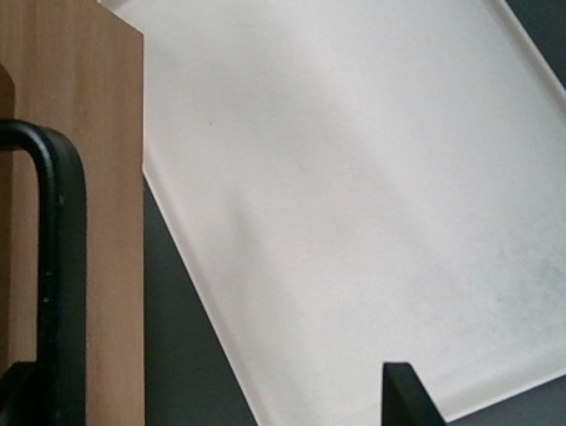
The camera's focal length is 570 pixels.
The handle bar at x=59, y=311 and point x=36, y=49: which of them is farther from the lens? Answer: Point x=36, y=49 is further.
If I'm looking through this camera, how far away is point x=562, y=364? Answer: It's 0.352 m away.
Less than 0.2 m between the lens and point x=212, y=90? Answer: No
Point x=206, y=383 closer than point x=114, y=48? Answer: No
